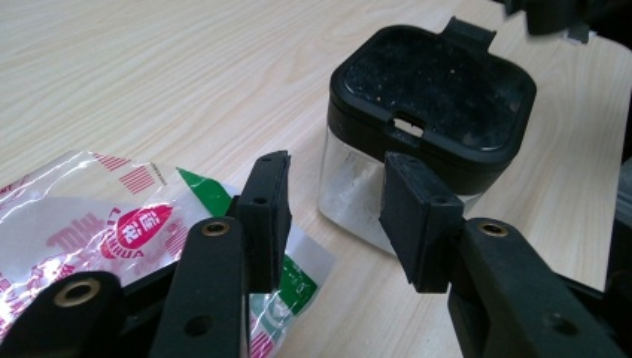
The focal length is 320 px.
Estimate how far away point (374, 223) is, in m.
0.165
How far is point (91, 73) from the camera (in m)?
0.253
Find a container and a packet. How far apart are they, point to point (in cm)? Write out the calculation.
Container: pixel (431, 100), depth ≈ 12.3 cm
Packet: pixel (99, 212), depth ≈ 13.1 cm
Offset across the image ≈ 13.9 cm
Depth offset = 13.1 − 12.3 = 0.8 cm
Straight-line distance = √(offset across the image² + depth offset²) = √(13.9² + 0.8²) = 13.9 cm
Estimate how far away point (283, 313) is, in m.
0.107
